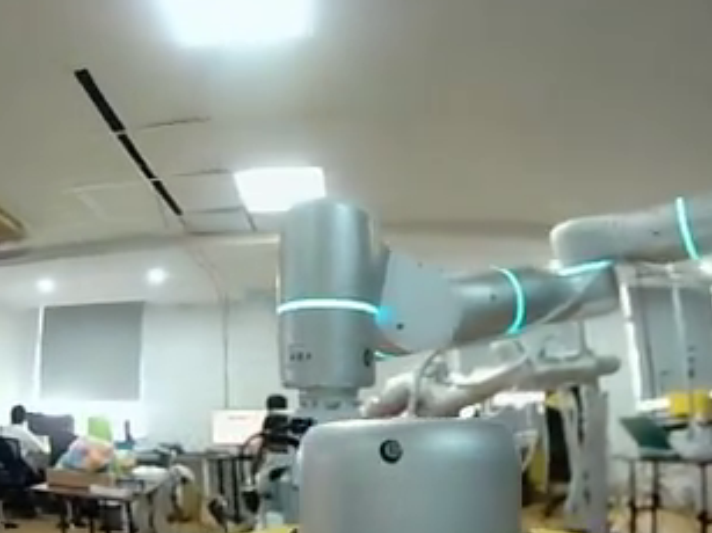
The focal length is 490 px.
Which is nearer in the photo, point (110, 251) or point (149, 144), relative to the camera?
point (149, 144)

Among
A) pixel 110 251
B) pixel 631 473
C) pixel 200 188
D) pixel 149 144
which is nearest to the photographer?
pixel 631 473

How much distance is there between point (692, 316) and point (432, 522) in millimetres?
5470

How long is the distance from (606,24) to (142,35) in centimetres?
213.9

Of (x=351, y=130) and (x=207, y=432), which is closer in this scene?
(x=351, y=130)

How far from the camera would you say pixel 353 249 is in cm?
46.7

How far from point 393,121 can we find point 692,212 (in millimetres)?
2335

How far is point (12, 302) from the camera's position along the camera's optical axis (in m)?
4.608

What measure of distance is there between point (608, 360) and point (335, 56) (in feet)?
6.260

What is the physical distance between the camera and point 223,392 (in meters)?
4.663

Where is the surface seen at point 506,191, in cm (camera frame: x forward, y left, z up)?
(362.4, -114.0, 59.7)

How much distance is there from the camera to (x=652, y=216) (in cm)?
66.5

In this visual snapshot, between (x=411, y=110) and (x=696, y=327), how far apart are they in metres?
3.892

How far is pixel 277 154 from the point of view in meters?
3.070

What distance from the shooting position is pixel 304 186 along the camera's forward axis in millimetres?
3417

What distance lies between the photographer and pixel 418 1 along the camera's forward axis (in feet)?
6.254

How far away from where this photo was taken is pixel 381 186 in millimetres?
3559

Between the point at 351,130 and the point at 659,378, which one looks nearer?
the point at 351,130

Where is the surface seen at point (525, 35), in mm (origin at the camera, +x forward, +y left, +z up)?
(2071, -764, 1131)

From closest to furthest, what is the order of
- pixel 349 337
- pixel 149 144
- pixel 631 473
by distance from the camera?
pixel 349 337 → pixel 631 473 → pixel 149 144

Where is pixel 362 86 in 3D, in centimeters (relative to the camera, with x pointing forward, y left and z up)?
(248.9, -1.6, 95.6)

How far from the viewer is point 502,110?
2.660m

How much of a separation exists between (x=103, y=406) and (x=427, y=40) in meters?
4.459
